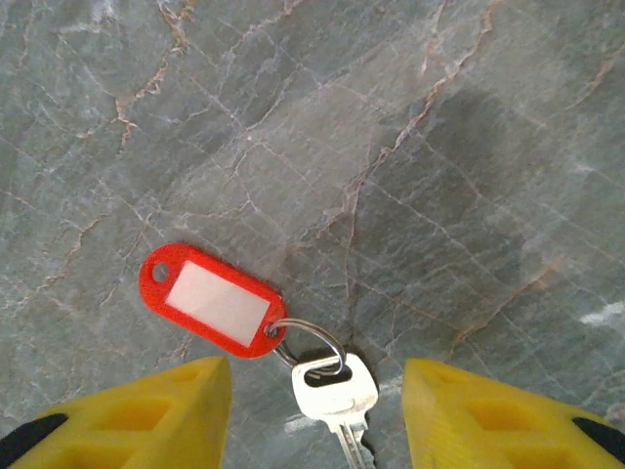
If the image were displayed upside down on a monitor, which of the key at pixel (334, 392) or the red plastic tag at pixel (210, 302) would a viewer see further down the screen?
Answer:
the red plastic tag
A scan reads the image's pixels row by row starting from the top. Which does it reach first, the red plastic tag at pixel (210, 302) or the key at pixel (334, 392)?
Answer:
the red plastic tag
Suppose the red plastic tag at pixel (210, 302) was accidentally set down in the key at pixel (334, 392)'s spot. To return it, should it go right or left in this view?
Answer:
left
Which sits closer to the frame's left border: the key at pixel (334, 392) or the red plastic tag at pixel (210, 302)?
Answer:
the red plastic tag
